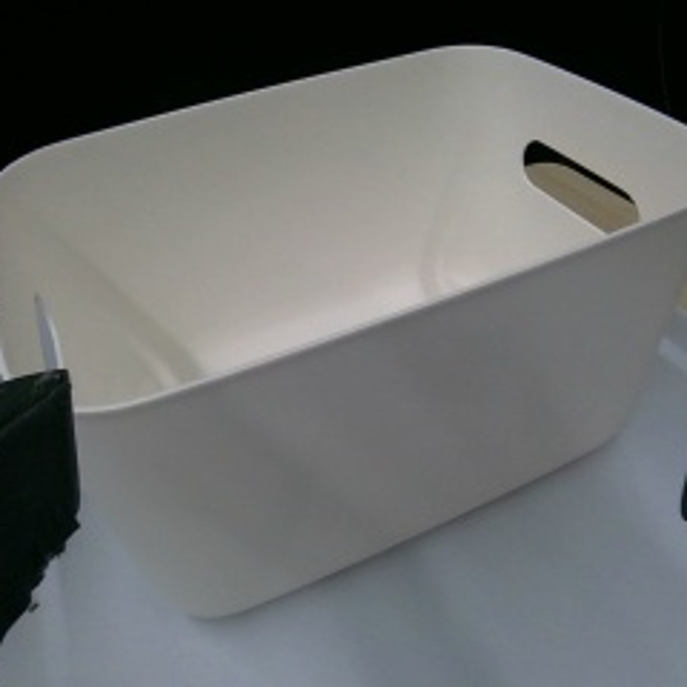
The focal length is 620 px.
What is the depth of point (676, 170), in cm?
24.9
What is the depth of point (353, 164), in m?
0.35
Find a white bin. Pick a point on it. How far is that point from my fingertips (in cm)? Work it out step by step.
Where the fingertips would meet: pixel (365, 391), depth ≈ 11.2 cm
White bin: pixel (350, 221), depth ≈ 37.0 cm
Ahead = object depth − fingertip depth = 37.0 − 11.2 = 25.8 cm
Right of the fingertips ≈ 1.2 cm
Down from the fingertips ≈ -8.2 cm
Distance = √(ahead² + right² + down²) = √(25.8² + 1.2² + (-8.2)²) = 27.1 cm
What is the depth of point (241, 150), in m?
0.32
